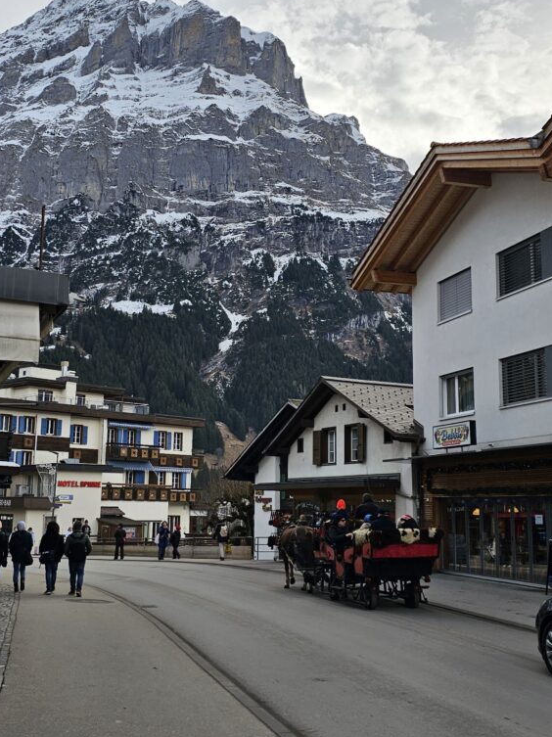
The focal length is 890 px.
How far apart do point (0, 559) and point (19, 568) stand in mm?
1150

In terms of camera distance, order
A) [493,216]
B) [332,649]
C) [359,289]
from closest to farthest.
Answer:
[332,649], [493,216], [359,289]

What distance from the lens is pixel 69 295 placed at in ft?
40.4

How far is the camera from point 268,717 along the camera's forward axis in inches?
329

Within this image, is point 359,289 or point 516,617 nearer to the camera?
point 516,617

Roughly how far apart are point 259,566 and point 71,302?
2357 cm

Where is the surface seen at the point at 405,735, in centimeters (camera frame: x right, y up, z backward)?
(113, -319, -781)

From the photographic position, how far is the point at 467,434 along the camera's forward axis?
1004 inches

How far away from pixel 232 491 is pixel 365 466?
3148 cm

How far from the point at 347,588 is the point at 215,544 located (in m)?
30.8

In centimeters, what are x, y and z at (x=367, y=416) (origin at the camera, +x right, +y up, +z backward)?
(321, -168, -3123)

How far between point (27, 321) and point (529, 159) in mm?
15255

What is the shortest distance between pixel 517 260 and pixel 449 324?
3518 millimetres

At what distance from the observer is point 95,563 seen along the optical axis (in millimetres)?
37076

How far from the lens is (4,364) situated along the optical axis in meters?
13.7

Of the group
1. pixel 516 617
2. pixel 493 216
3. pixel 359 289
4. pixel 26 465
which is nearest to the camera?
pixel 516 617

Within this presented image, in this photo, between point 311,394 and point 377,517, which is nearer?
point 377,517

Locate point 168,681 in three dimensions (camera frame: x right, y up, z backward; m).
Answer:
(-1.21, -3.52, -10.01)

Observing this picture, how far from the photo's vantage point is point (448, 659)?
1227cm

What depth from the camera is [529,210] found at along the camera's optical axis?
24.4 metres

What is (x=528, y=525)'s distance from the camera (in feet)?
78.3

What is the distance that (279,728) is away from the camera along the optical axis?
792 cm

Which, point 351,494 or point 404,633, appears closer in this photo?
point 404,633
